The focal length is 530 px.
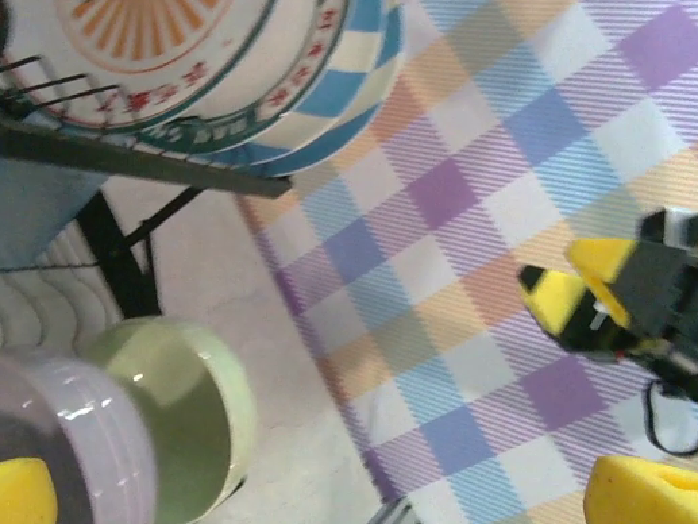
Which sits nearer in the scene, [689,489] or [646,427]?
[689,489]

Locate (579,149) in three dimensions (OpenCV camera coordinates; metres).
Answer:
(0.332, -0.162, 0.793)

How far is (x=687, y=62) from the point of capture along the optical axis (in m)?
0.745

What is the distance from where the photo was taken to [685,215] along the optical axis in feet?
1.388

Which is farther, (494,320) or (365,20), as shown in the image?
(494,320)

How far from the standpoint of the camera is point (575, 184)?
2.599 feet

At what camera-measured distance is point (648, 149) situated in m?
0.759

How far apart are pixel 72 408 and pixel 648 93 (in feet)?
2.654

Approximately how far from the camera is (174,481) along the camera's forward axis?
0.390 m

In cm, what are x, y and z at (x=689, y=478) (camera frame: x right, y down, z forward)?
(5.1, 3.3, 8.2)

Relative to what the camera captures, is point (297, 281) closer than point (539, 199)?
No

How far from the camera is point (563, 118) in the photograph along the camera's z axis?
2.635 feet

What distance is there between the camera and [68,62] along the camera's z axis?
289 millimetres

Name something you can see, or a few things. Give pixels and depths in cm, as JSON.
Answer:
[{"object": "blue-and-white striped plate", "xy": [355, 47], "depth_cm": 36.4}]

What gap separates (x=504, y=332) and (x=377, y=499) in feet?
1.033

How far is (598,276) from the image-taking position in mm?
360

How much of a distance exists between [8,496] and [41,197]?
0.377 metres

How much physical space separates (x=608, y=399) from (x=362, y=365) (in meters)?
0.371
